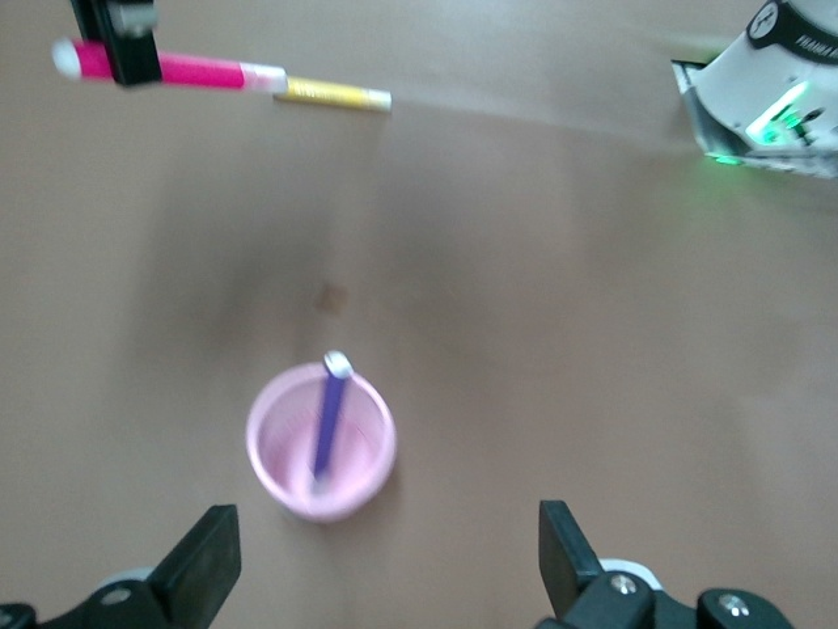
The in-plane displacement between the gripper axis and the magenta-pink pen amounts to 197mm to the left and 206mm up.
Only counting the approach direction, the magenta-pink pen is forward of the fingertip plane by 158mm.
